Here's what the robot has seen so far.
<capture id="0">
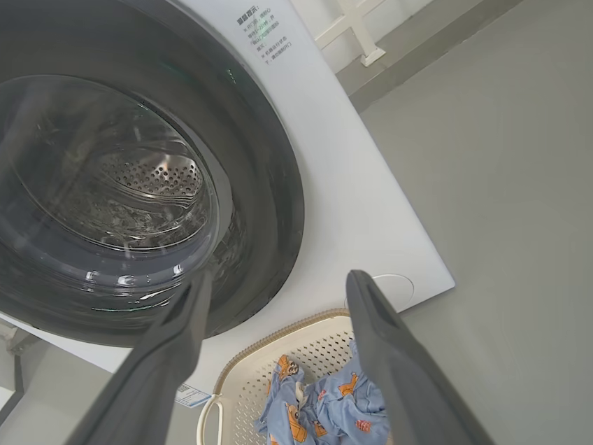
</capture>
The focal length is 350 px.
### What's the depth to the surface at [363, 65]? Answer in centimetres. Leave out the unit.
113.3

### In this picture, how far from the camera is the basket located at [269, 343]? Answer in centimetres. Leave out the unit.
53.3

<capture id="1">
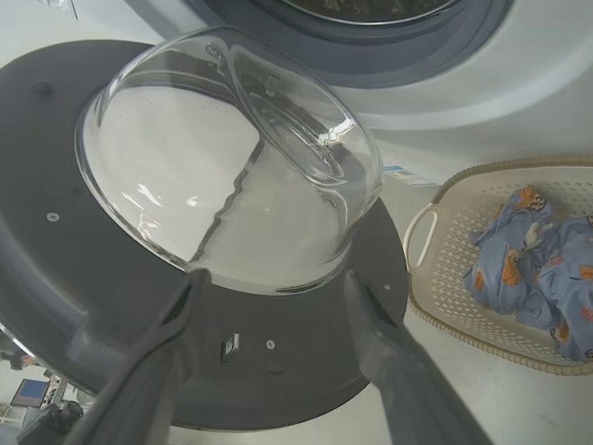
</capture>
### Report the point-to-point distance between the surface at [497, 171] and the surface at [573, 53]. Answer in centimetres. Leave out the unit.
21.0

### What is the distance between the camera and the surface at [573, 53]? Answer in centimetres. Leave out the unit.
28.6

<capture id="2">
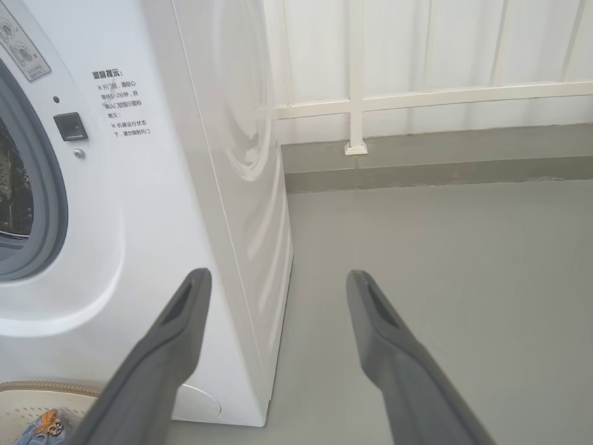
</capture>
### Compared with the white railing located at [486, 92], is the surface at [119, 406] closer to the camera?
Yes.

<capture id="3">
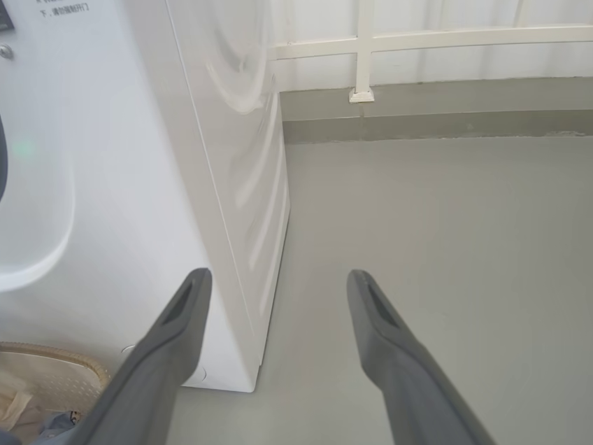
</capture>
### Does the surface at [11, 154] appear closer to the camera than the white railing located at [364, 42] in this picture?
Yes.

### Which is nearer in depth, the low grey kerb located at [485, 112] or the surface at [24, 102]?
surface at [24, 102]

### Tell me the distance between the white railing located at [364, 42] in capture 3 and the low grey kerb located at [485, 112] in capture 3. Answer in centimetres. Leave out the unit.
35.8

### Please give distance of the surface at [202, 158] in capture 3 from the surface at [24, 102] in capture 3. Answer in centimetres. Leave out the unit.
12.4

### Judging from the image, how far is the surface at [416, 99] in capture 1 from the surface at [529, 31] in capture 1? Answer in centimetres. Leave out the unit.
15.4

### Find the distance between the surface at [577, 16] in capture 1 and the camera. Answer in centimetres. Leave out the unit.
25.4

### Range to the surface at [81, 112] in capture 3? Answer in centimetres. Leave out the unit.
19.7

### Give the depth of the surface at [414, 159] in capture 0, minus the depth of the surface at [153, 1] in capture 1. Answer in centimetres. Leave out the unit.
43.0

